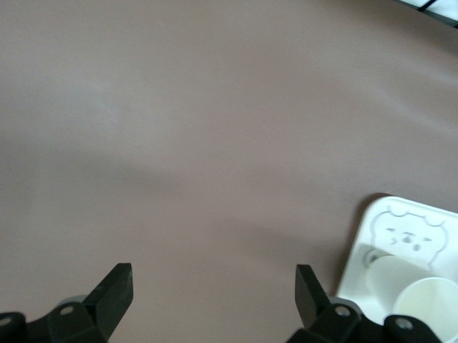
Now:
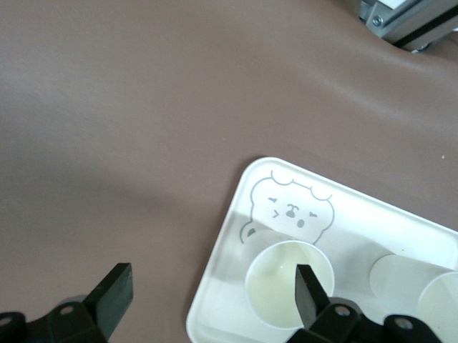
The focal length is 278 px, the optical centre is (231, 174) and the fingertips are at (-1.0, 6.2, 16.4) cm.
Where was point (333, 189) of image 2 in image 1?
[447, 217]
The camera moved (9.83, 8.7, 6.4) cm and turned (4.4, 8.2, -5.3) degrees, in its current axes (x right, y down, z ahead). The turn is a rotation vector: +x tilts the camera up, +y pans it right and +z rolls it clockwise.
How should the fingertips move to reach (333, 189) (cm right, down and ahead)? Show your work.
Match in image 1: (447, 217)
Lens distortion: small
With the camera's turn undone = (447, 217) rotated by (-4.4, -8.2, 5.3) degrees = (387, 251)
Shift in y = 251 - 189 = 62 px
Pixels from centre = 251 - 174 = 77 px
Depth = (focal length * move down - pixels from centre * move ahead) / shift = (278 * 8.7 - 77 * 6.4) / 62 = (2418.6 - 492.8) / 62 = 1925.8 / 62 = 31.1 cm
Right of the camera = (x - centre x) * depth / focal length = (333 - 231) * 31.1 / 278 = 11.4 cm
Down from the camera = (y - centre y) * depth / focal length = (189 - 174) * 31.1 / 278 = 1.7 cm
From the fingertips = (right, down, depth) - fingertips = (11.4, 1.7, 31.1) - (-1.0, 6.2, 16.4) = (12.4, -4.5, 14.7) cm
Would closing now pinch that exact spot? no
